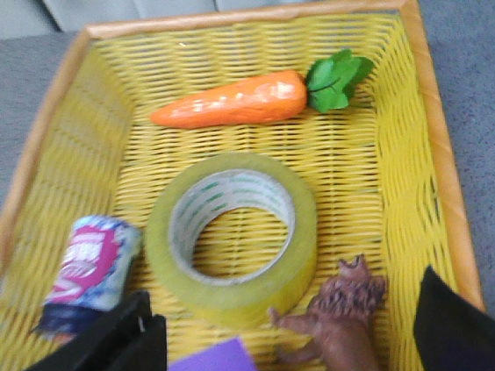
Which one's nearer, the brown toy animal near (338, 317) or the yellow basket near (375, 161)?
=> the brown toy animal
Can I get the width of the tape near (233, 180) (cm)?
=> roughly 11 cm
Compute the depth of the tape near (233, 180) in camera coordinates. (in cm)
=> 30 cm or so.
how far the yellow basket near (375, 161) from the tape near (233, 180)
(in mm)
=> Straight line: 117 mm.
